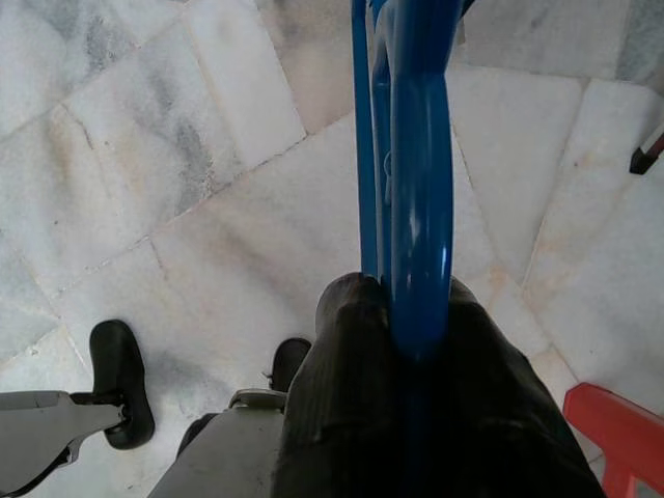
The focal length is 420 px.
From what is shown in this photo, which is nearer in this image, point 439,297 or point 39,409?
point 439,297

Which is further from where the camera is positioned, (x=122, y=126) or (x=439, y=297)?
(x=122, y=126)

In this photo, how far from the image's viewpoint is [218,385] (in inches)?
25.56

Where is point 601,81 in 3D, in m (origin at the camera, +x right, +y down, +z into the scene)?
(0.440, -0.264, 0.671)

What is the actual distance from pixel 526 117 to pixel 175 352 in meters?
0.676

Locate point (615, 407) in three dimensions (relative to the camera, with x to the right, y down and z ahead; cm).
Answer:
(38.7, 22.2, 56.0)

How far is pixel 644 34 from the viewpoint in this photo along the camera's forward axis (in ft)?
2.207

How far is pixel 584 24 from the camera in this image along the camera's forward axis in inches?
26.64

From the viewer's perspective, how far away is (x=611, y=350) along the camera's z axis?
0.648 meters

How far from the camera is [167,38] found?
0.694 m

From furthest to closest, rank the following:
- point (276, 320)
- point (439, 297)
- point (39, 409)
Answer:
point (276, 320) → point (39, 409) → point (439, 297)

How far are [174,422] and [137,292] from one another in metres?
0.214

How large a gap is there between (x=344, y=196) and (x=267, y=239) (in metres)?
0.141

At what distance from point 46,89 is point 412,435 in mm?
858

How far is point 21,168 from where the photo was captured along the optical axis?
2.278 ft

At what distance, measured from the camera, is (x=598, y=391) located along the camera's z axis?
619 mm

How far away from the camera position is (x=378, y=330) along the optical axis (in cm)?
6.6

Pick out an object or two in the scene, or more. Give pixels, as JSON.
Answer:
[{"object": "blue hanger", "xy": [415, 156]}]
